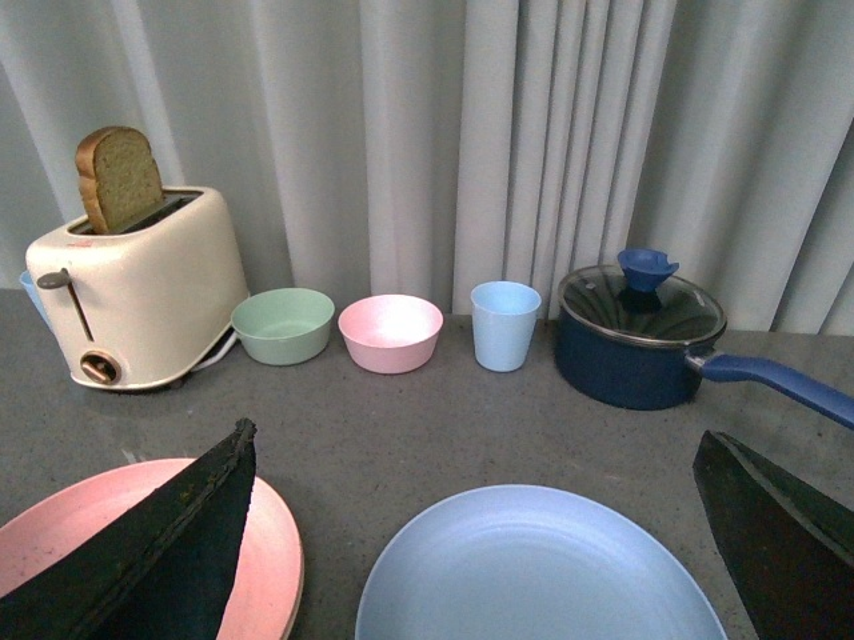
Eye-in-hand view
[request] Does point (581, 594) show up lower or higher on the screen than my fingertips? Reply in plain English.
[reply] Point (581, 594) is lower in the photo.
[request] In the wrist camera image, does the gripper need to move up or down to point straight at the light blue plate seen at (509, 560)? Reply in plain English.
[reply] Down.
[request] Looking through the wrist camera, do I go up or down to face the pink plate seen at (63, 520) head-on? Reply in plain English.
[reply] The answer is down.
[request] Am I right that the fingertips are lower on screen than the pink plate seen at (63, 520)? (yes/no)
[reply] No.
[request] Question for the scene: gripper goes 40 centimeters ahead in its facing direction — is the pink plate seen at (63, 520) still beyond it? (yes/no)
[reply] no
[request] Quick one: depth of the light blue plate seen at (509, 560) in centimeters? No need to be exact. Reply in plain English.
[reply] It's about 38 centimeters away.
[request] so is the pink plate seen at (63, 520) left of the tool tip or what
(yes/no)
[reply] yes
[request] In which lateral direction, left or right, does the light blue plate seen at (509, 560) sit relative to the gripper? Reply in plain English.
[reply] Right, no doubt.
